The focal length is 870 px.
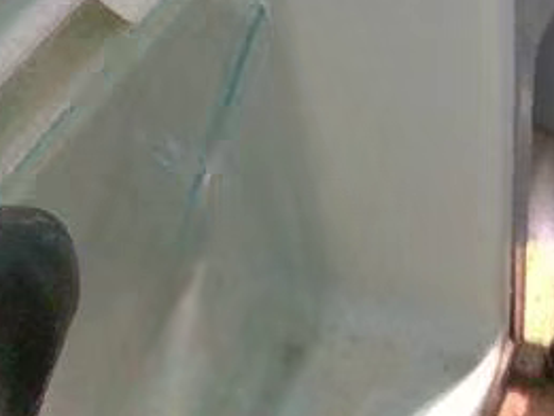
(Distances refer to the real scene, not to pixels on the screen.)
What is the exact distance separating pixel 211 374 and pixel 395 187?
0.100m

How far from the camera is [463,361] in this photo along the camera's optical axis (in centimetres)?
37.0

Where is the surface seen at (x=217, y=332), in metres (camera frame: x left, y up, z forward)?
(0.022, -0.046, 0.322)

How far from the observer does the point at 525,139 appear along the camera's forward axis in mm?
287

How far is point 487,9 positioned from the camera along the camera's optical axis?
0.830 feet

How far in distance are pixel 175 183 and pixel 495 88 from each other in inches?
4.16

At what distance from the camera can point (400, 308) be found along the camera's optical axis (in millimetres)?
375

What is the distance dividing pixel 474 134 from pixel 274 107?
0.069 meters

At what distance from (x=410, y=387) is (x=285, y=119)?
5.25 inches

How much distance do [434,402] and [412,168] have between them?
108mm

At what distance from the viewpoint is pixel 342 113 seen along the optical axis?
1.011 feet

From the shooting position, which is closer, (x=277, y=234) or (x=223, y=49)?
(x=223, y=49)

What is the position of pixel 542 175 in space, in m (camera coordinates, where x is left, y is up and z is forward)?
(-0.092, 0.012, 0.299)

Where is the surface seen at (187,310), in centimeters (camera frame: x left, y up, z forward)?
(3.0, -3.5, 29.5)

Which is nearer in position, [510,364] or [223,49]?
[223,49]

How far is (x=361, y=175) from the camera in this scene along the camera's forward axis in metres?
0.330

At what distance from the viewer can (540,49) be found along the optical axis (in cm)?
25.8

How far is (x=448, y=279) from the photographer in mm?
357

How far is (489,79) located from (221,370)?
0.150m

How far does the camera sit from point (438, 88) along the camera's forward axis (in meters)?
0.283
